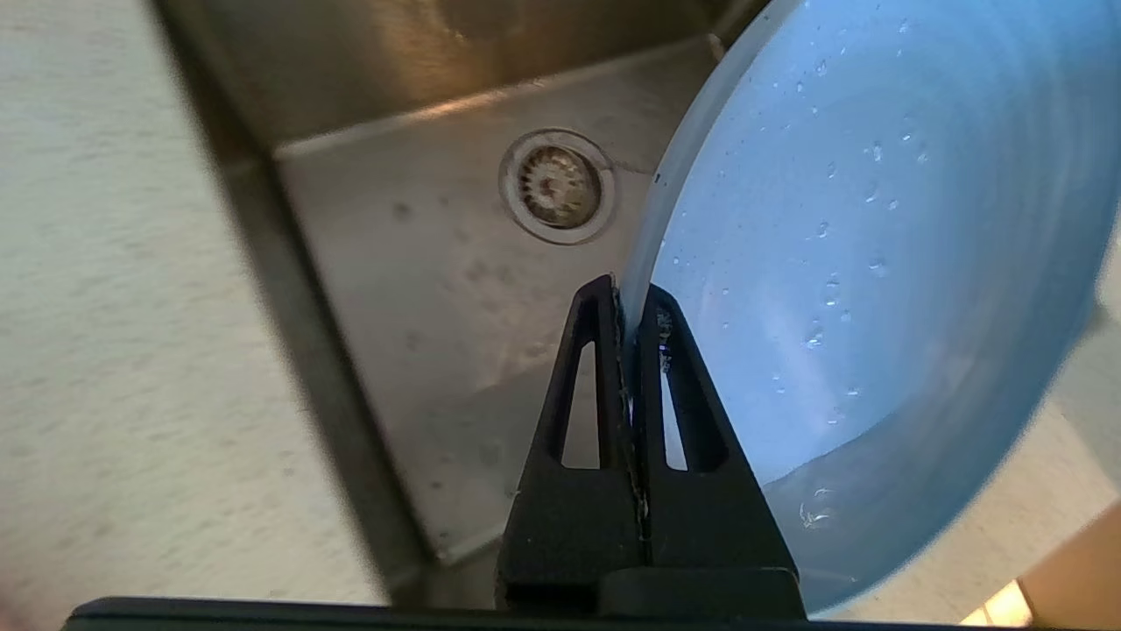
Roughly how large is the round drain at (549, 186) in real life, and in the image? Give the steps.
Real size ≈ 11.9 cm
Edge pixels: (500, 186), (614, 186)
Size in the image = 614 - 500 = 114 px
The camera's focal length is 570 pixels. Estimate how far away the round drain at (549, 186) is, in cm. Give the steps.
Depth = focal length * real size / size in the image = 570 * 11.9 / 114 = 59.5 cm
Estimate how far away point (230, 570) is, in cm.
25.2
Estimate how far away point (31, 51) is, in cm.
25.8
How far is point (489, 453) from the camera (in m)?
0.499
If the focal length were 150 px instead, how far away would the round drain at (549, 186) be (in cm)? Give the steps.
Depth = focal length * real size / size in the image = 150 * 11.9 / 114 = 15.7 cm
